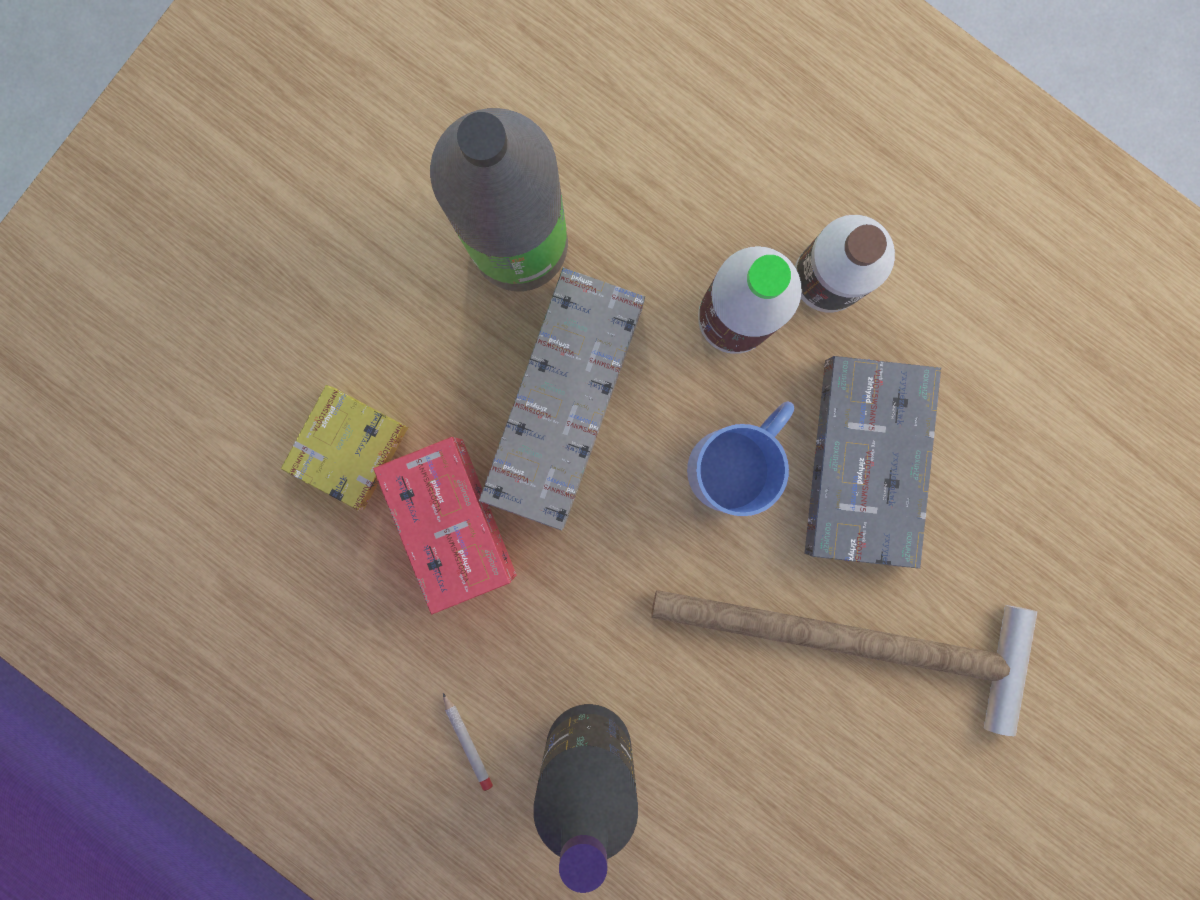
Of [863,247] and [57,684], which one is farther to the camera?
[57,684]

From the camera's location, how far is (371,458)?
0.953m

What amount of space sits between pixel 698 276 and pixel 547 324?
0.161m

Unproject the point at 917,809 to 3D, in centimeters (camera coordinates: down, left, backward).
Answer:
(32.0, -28.3, -97.2)

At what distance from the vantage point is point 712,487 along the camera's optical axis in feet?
3.199

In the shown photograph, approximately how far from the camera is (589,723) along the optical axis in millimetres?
898

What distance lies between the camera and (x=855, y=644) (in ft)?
3.118

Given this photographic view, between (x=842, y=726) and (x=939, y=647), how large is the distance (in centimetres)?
11.1

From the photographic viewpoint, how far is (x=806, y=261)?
920 millimetres

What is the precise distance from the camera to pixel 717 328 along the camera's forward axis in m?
0.897

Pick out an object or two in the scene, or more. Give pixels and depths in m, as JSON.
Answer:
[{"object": "bottle", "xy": [749, 299], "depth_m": 0.808}, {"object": "pen", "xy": [467, 744], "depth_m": 0.965}]

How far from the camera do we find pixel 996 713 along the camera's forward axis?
3.122ft

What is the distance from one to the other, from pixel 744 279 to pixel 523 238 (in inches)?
6.49

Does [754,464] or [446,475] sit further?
[754,464]

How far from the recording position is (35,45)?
1.752 m

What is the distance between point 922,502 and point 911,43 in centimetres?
41.6

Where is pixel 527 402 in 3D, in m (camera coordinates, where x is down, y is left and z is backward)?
(-0.039, 0.060, -0.906)

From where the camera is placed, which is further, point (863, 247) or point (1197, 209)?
point (1197, 209)
